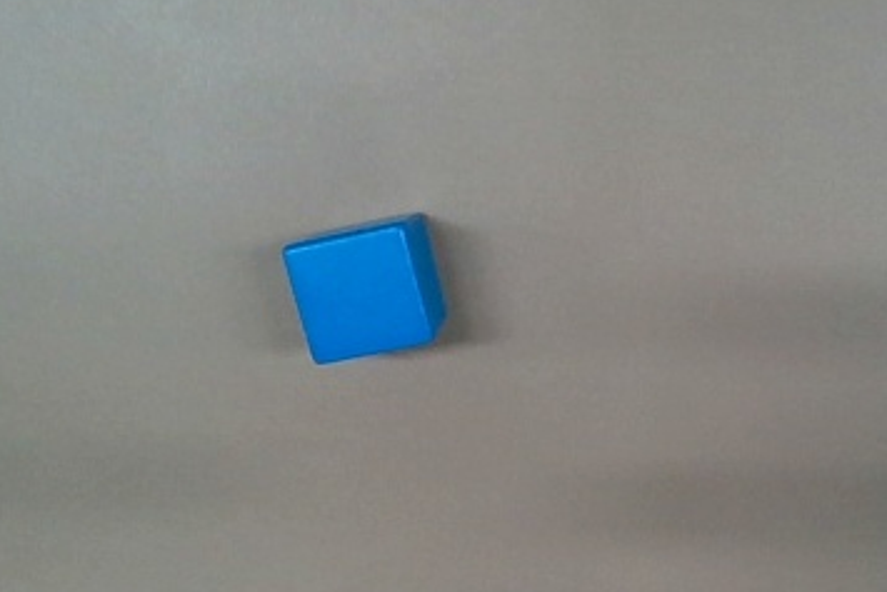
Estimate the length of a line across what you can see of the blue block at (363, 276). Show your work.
True span ≈ 5.0 cm
Edge pixels: (353, 228), (381, 352)
Span in the image = √((381 - 353)² + (352 - 228)²) = 127 px
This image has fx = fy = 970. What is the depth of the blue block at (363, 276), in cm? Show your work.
Distance from the camera = focal length × true span / span in the image = 970 × 5.0 / 127 = 38.2 cm
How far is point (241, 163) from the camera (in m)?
0.410
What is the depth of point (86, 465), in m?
0.448
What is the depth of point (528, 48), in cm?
39.9
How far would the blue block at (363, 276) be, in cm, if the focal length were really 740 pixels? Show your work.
Distance from the camera = focal length × true span / span in the image = 740 × 5.0 / 127 = 29.1 cm
